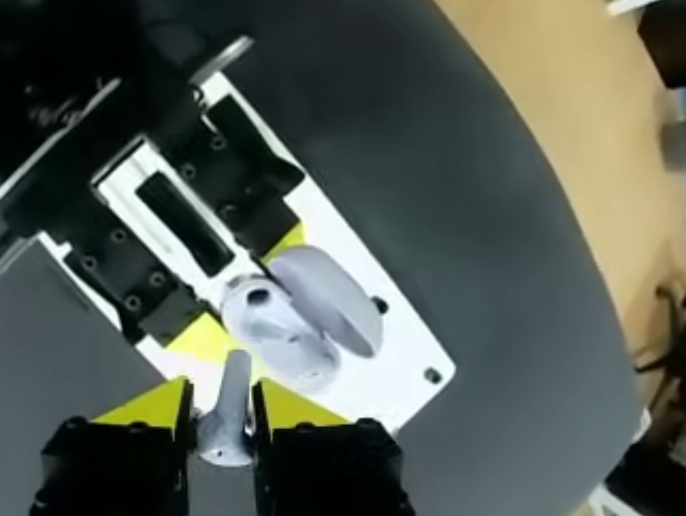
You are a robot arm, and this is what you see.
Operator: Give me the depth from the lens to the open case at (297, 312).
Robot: 0.151 meters
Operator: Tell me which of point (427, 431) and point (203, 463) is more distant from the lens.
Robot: Point (427, 431)
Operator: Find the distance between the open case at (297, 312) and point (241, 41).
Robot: 0.100 meters
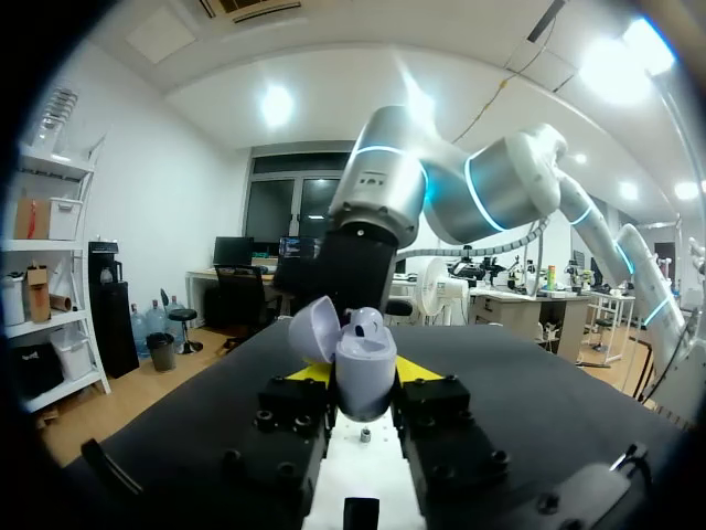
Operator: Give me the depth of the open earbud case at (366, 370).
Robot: 0.086 meters
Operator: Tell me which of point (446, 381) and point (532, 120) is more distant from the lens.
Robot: Point (532, 120)
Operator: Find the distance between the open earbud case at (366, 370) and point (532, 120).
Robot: 2.911 meters
